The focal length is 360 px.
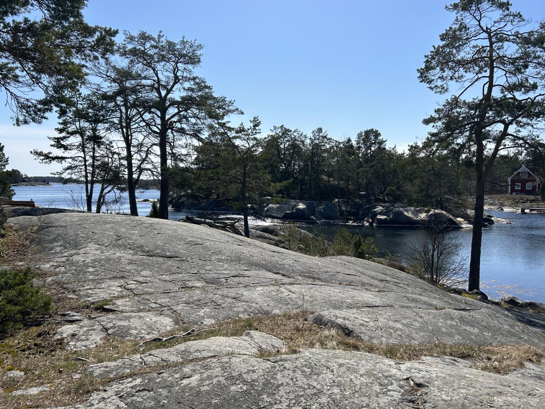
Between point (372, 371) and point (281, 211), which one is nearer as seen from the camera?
point (372, 371)

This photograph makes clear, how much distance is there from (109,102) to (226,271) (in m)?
17.1

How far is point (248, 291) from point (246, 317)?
127cm

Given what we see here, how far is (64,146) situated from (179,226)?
1712cm

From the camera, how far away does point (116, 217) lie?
38.4ft

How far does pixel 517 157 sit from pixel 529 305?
6573 mm

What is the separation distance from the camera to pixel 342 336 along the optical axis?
15.5ft

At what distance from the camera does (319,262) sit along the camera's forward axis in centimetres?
1036

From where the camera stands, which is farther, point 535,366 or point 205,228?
point 205,228

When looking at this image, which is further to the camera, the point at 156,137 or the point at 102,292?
the point at 156,137

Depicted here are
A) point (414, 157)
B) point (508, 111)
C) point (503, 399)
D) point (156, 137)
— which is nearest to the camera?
point (503, 399)

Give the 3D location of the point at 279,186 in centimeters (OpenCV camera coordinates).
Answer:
(51, -132, 2556)

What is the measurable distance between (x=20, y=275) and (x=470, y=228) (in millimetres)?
55246

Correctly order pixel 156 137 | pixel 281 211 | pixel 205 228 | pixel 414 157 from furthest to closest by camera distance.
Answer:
pixel 281 211, pixel 156 137, pixel 414 157, pixel 205 228

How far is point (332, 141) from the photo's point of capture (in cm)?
7400

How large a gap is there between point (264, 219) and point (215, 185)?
35.4 m

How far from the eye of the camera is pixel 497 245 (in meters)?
36.6

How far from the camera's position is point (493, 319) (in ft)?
24.0

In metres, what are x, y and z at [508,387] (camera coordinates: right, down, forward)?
(2.08, 1.61, 3.12)

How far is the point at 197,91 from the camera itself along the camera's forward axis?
70.8 feet

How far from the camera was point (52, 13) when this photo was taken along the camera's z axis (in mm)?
9789

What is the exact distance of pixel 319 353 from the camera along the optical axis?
3.74 meters

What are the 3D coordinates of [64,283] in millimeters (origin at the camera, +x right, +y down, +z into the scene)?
(-3752, 1423, 6449)
